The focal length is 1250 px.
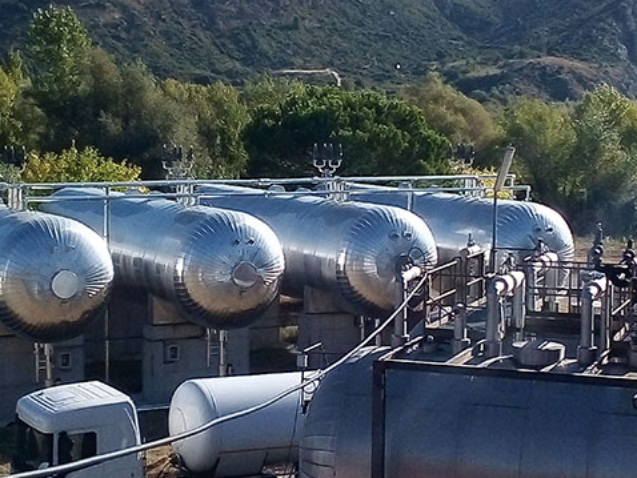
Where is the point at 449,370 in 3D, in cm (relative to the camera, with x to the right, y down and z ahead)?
(133, 134, 1270)

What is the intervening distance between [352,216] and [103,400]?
11.3 meters

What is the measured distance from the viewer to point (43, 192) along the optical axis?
126 ft

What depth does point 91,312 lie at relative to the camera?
79.8 ft

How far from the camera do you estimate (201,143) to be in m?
64.4

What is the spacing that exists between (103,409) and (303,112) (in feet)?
122

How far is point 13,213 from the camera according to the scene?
82.7 ft

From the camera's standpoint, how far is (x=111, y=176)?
44.5m

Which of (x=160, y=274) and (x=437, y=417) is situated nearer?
(x=437, y=417)

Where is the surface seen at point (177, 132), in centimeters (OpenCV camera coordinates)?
(-679, -515, 6026)

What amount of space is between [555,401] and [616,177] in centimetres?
4746

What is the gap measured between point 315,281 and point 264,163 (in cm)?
2639

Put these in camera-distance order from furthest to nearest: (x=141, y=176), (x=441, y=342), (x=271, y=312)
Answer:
(x=141, y=176) → (x=271, y=312) → (x=441, y=342)

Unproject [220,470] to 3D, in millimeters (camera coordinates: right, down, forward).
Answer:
(-1571, 3719, 20011)

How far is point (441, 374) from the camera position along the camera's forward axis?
1296cm

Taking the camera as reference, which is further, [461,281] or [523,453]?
[461,281]

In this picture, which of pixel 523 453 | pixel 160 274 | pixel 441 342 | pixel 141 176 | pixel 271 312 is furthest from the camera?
pixel 141 176

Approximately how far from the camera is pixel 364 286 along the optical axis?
27.5 m

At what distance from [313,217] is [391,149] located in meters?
24.0

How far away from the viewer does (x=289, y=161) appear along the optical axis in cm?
5462

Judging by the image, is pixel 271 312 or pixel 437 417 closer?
pixel 437 417

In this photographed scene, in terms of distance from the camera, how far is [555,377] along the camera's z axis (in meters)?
12.4

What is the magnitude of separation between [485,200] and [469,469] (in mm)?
21180
